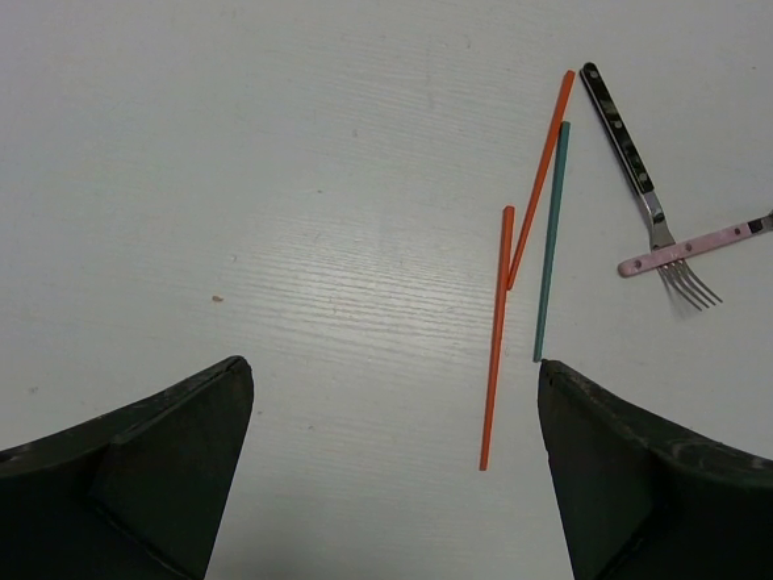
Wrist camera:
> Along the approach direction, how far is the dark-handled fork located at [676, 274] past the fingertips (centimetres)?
19.2 centimetres.
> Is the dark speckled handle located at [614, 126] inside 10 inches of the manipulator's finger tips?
No.
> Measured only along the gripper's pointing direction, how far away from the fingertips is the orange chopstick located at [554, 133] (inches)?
10.9 inches.
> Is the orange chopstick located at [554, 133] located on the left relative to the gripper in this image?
No.
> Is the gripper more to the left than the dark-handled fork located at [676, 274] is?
Yes.
